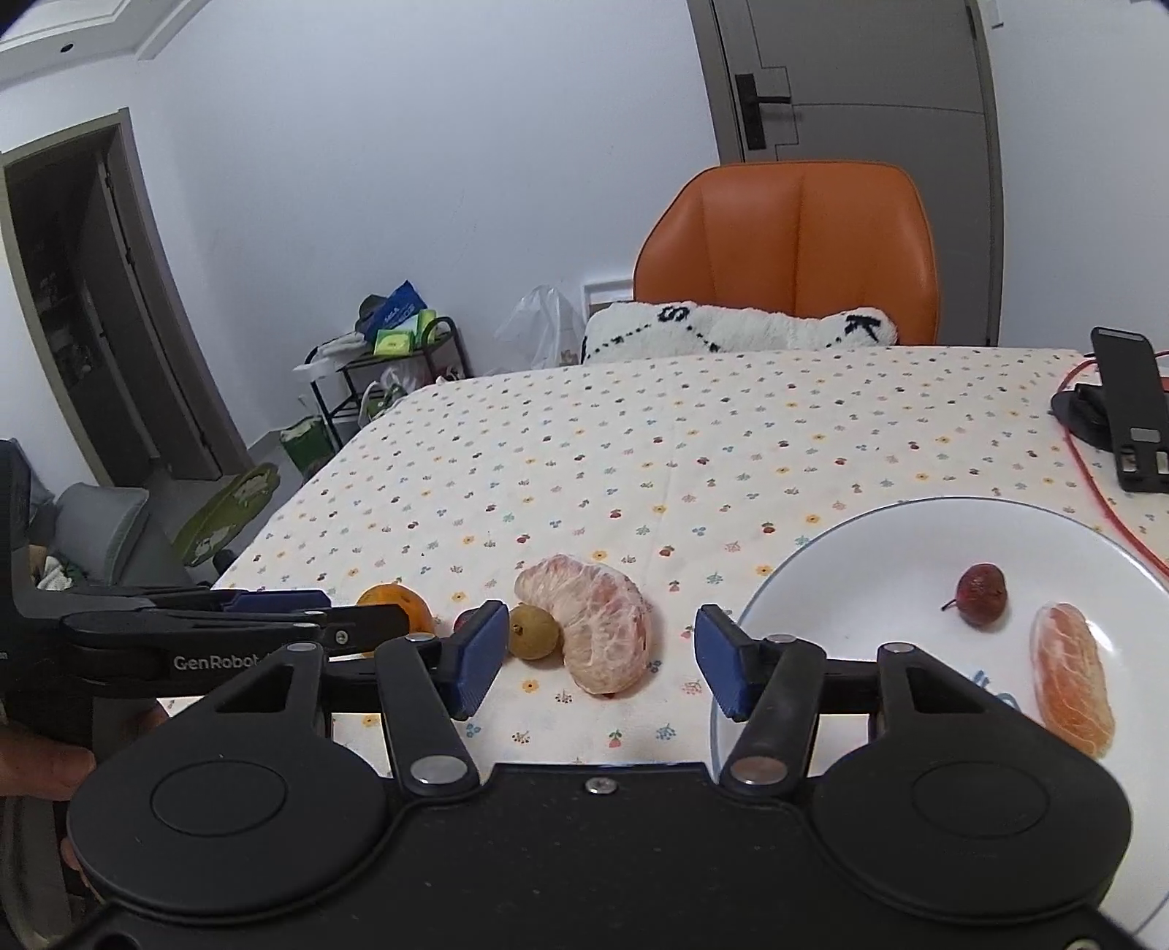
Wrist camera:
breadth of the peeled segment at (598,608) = 1.5 inches.
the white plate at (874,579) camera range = 8.2 inches.
